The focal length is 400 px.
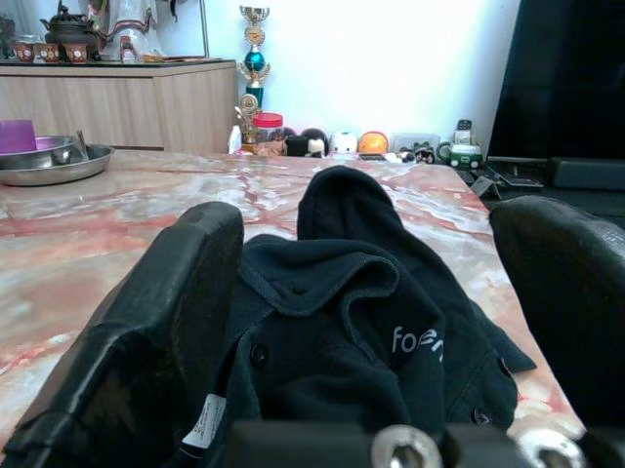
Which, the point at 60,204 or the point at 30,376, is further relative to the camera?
the point at 60,204

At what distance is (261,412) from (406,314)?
0.086 meters

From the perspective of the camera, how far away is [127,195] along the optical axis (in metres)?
0.556

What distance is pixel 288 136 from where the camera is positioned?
1408mm

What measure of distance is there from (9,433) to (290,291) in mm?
166

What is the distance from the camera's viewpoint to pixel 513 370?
242mm

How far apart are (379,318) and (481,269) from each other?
0.702ft

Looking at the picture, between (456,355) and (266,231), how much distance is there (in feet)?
0.899

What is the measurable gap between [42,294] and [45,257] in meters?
0.074

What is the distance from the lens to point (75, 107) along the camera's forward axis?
90.0 cm

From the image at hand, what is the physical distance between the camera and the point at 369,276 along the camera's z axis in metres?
0.198

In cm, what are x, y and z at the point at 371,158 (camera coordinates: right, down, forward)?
(18.4, -21.0, 122.3)

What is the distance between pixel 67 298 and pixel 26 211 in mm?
255

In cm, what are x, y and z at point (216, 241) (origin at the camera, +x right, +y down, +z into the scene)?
(-1.9, 0.3, 7.7)

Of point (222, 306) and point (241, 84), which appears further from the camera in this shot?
point (241, 84)

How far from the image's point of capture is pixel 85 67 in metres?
0.860

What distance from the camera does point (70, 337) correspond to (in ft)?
0.872

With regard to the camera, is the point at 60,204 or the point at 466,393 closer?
the point at 466,393

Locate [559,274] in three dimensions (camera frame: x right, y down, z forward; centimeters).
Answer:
(4.9, 1.0, 7.6)

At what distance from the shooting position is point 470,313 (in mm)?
224

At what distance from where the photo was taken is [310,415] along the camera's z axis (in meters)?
0.154

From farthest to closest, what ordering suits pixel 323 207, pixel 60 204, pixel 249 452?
1. pixel 60 204
2. pixel 323 207
3. pixel 249 452

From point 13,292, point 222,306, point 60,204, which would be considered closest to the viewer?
point 222,306
